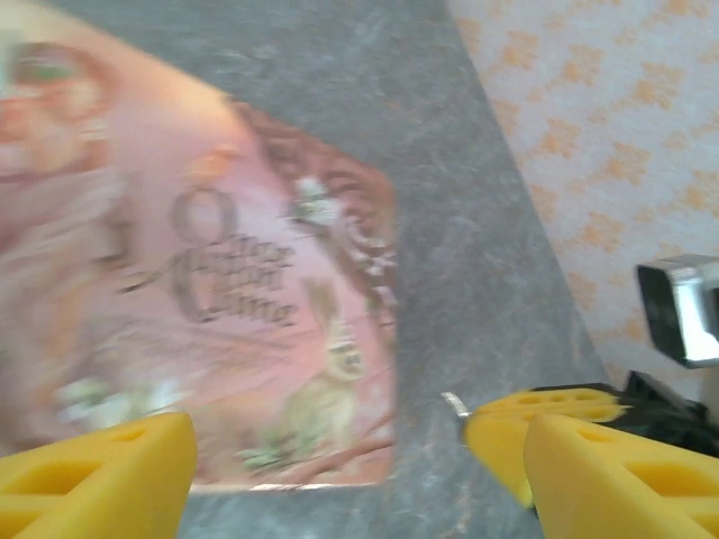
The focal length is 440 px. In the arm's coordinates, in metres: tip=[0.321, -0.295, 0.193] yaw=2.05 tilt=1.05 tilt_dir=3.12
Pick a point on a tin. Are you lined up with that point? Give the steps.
Tin: at (202, 270)
Spot straight below the gripper: (195, 446)
Offset right in the image ≈ -0.007 m
Offset up in the image ≈ 0.069 m
Image right, in the arm's axes = (cos(yaw), sin(yaw)) = (cos(2.05), sin(2.05)) = (-0.461, 0.887)
Image up, in the arm's axes = (-sin(yaw), cos(yaw)) = (-0.887, -0.461)
Move = offset right × image right + offset up × image up = -0.007 × (-0.461, 0.887) + 0.069 × (-0.887, -0.461) = (-0.058, -0.038) m
New position = tip + move = (0.321, -0.295) + (-0.058, -0.038) = (0.263, -0.333) m
Distance to move = √((-0.058)² + (-0.038)²) = 0.069 m
Lined up (within 0.02 m)? 0.069 ≥ 0.02, so no
